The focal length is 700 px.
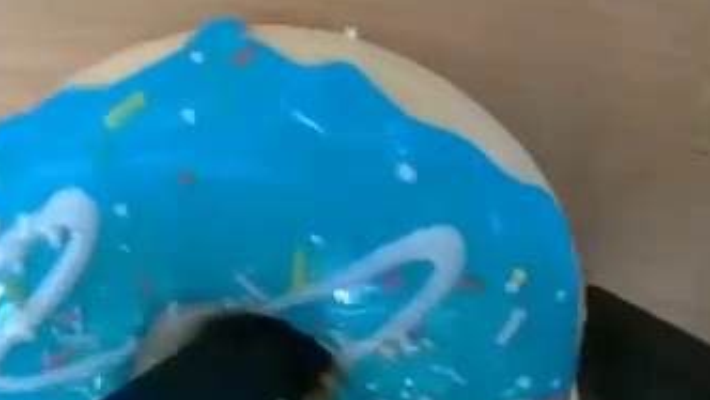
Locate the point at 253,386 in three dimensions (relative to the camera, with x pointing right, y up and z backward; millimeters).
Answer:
(-10, -19, -73)

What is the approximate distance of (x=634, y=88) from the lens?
92mm

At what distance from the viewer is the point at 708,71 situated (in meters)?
0.090

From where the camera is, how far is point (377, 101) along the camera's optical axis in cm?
7.4

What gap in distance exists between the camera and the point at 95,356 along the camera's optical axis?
0.081m

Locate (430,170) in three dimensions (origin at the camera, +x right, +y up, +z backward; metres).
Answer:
(0.008, 0.003, -0.073)

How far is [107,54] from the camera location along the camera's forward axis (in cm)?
9.7

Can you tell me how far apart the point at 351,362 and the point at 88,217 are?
1.31 inches

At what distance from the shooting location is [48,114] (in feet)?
0.259

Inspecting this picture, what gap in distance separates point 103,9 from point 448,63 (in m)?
0.047

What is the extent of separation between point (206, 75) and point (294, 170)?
1.4cm

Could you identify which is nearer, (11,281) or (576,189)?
(11,281)

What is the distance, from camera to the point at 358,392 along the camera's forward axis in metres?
0.083

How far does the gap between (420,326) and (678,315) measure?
5.4 centimetres

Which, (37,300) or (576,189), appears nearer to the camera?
(37,300)

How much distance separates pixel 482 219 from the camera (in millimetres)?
75
